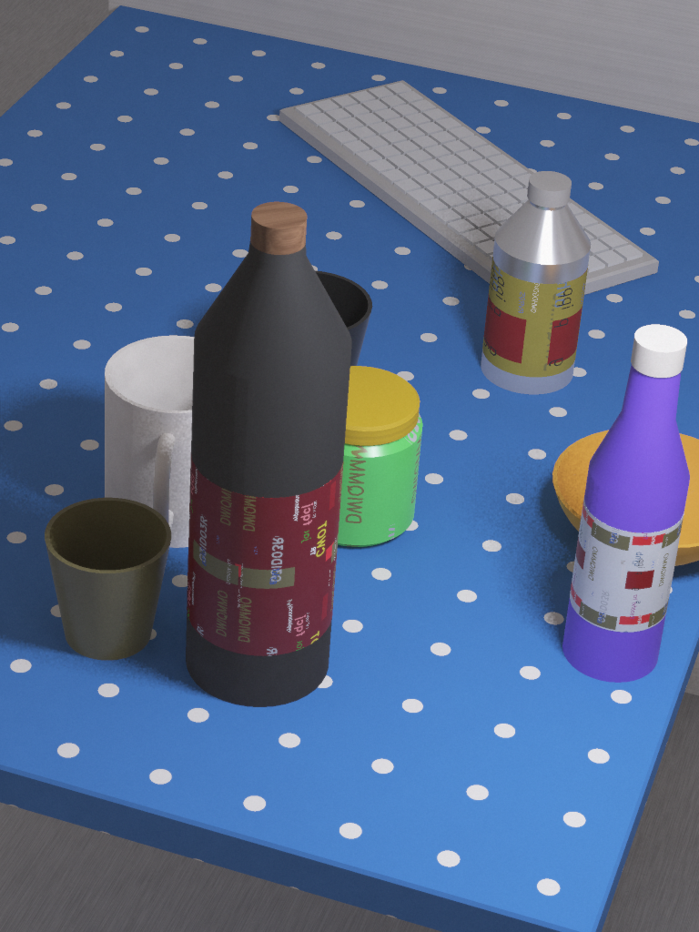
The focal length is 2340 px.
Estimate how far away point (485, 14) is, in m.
2.087
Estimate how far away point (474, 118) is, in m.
2.056
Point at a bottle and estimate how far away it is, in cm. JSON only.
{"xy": [266, 472], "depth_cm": 129.9}
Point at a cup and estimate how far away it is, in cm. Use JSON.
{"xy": [107, 598], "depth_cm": 138.7}
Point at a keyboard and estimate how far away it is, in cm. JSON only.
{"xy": [444, 177], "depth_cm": 192.7}
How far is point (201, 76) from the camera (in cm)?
209.1
